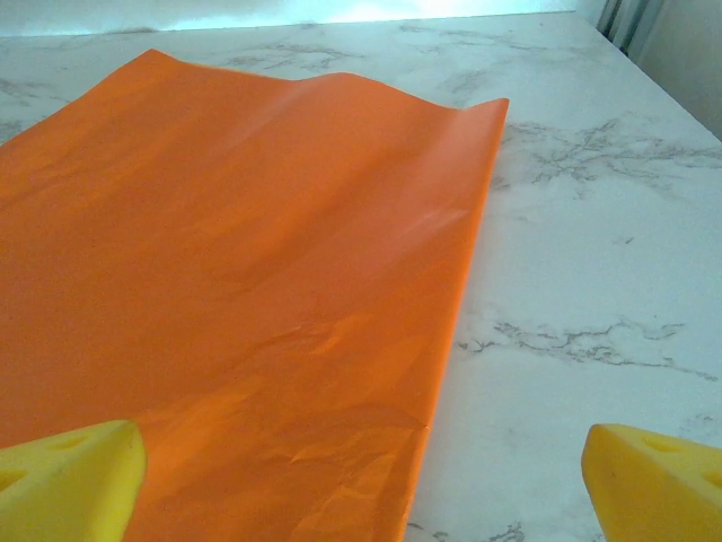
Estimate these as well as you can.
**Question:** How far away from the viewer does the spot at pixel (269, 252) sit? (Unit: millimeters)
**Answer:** 211 millimeters

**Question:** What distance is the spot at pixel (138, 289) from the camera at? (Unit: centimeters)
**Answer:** 19.6 centimeters

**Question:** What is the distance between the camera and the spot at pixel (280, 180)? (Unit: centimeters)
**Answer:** 24.5 centimeters

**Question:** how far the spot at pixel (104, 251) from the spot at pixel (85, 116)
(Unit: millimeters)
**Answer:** 131 millimeters

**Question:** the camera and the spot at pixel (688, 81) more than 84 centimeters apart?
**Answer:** no

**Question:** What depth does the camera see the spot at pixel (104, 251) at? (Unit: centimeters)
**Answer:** 21.0 centimeters

